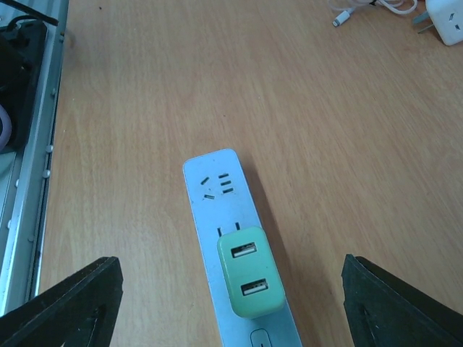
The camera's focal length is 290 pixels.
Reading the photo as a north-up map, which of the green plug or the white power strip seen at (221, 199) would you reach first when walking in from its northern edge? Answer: the white power strip
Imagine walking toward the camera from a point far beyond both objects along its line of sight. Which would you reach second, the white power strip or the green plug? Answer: the green plug
